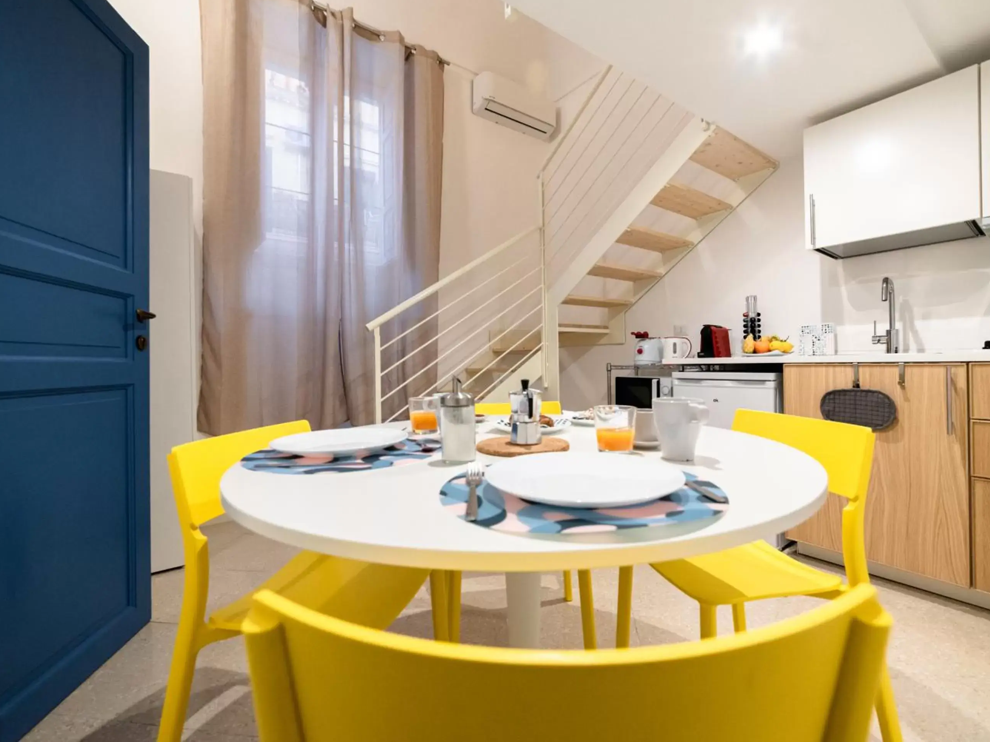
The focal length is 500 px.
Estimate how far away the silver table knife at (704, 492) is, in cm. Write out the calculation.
Edge pixels: (688, 480), (728, 502)
Real size across the line of sight ≈ 6.0 cm
Size in pixels = √((728 - 688)² + (502 - 480)²) = 46 px
Distance from the camera = focal length × real size / size in pixels = 500 × 6.0 / 46 = 65.2 cm
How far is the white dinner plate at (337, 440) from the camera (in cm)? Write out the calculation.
Edge pixels: (271, 448), (407, 436)
Real size across the line of sight ≈ 27.3 cm
Size in pixels = √((407 - 271)² + (448 - 436)²) = 137 px
Distance from the camera = focal length × real size / size in pixels = 500 × 27.3 / 137 = 99.6 cm
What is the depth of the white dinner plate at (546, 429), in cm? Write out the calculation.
Edge pixels: (489, 422), (571, 422)
Real size across the line of sight ≈ 21.2 cm
Size in pixels = 571 - 489 = 82 px
Distance from the camera = focal length × real size / size in pixels = 500 × 21.2 / 82 = 129.3 cm
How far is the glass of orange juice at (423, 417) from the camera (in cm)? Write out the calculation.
Edge pixels: (423, 395), (423, 434)
Real size across the line of sight ≈ 9.5 cm
Size in pixels = 434 - 395 = 39 px
Distance from the camera = focal length × real size / size in pixels = 500 × 9.5 / 39 = 121.8 cm
